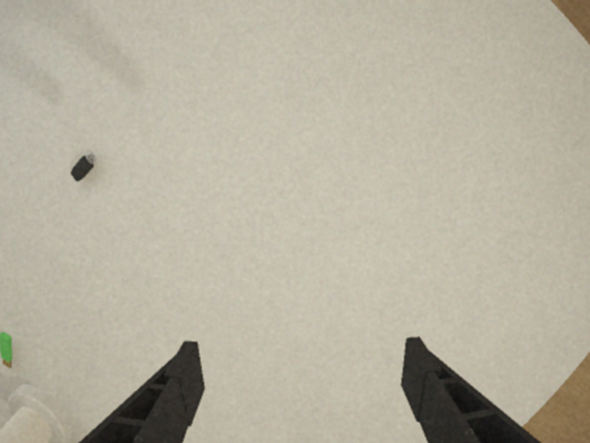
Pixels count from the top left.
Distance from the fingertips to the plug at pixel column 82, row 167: 25.5 cm.
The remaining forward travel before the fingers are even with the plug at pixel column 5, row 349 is 17.7 cm.
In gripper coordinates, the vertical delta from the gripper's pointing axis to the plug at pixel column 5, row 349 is 12.4 cm down.
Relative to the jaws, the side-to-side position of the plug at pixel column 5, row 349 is 33.3 cm to the left.
